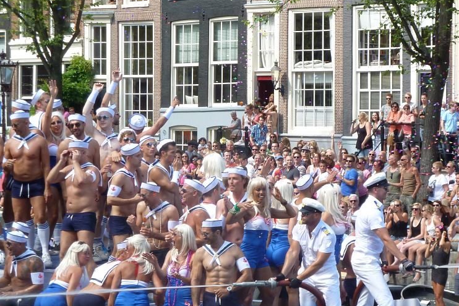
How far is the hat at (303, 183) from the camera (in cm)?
2150.0
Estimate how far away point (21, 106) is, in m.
22.740
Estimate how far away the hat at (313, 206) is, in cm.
1940.0
